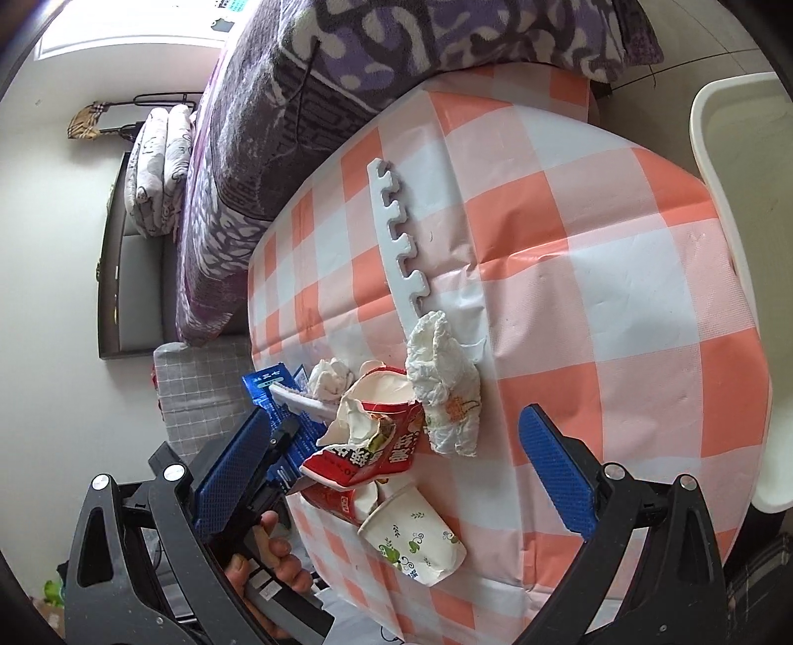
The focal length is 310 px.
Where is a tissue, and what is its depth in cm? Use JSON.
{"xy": [444, 377], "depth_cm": 16.0}
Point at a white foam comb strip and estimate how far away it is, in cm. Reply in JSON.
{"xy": [406, 288], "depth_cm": 19.1}
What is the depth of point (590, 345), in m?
0.126
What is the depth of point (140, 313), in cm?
129.2
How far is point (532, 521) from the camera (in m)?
0.151
